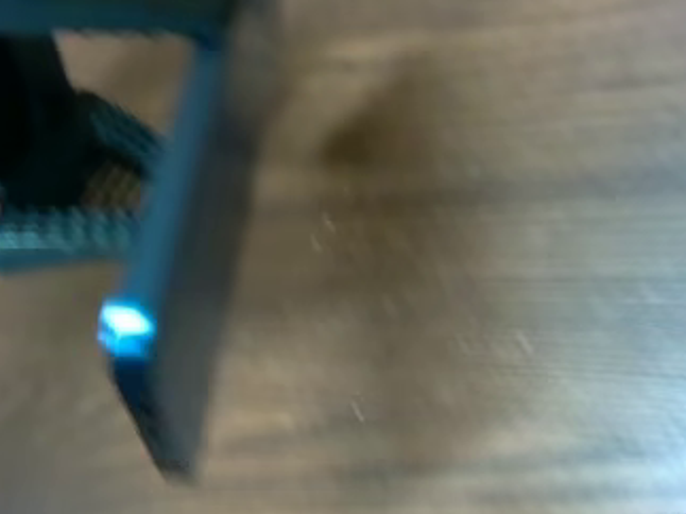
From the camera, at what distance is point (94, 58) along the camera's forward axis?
412 mm

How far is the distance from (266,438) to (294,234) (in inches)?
3.42

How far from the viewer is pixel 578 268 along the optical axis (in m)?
0.23

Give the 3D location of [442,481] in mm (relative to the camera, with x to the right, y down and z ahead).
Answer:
(35, 78, 237)

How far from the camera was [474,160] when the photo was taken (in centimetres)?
26.4

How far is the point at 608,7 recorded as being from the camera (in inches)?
9.94

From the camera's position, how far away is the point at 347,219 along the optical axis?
287mm

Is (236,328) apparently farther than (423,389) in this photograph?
Yes

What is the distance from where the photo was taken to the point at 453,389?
24.4 centimetres

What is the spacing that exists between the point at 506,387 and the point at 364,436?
5.8 cm

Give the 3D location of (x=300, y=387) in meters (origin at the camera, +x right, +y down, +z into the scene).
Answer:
(-0.017, 0.053, 0.277)

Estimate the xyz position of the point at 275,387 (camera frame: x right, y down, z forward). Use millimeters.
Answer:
(-28, 54, 284)

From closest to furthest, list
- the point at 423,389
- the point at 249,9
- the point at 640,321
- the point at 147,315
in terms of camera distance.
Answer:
the point at 147,315 → the point at 249,9 → the point at 640,321 → the point at 423,389

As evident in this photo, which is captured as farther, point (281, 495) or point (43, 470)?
point (43, 470)

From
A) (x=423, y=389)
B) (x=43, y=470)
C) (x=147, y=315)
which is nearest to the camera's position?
(x=147, y=315)

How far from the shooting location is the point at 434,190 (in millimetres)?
270

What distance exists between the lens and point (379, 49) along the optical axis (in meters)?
0.30

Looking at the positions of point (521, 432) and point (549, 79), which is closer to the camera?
point (521, 432)

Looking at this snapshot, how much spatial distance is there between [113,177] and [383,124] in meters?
0.12

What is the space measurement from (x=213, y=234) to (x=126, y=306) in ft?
0.13

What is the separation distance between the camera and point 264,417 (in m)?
0.28

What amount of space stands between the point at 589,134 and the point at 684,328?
0.07 meters

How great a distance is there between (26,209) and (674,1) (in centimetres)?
22.4
